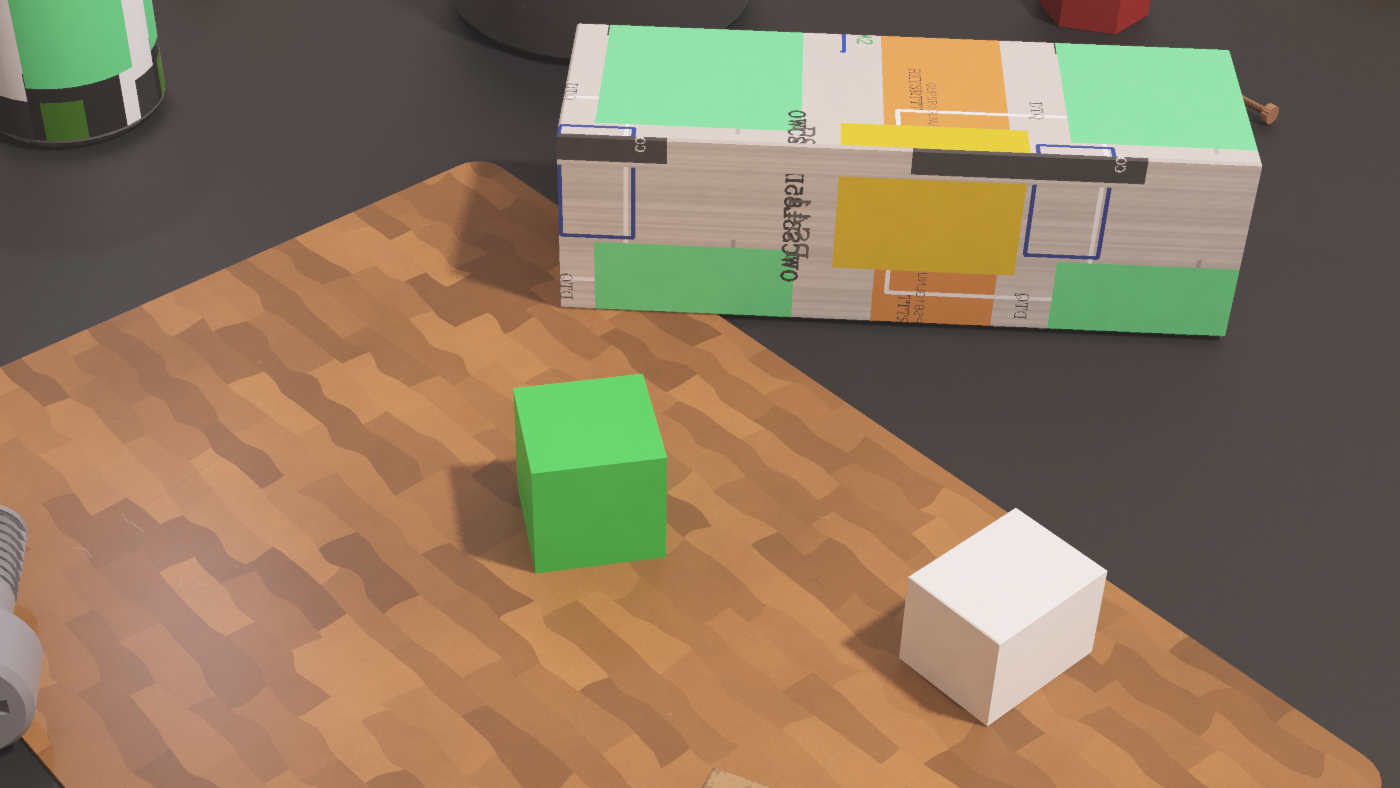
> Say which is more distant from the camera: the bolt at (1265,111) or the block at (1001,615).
bolt
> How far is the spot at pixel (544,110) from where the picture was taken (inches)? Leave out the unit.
31.1
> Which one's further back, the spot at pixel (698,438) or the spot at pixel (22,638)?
spot at pixel (698,438)
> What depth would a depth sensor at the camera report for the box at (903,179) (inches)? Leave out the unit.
25.8
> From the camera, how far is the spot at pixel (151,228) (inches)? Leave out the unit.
28.6
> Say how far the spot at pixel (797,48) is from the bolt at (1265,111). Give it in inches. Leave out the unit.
7.9
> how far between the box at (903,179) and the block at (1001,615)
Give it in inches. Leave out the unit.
6.5
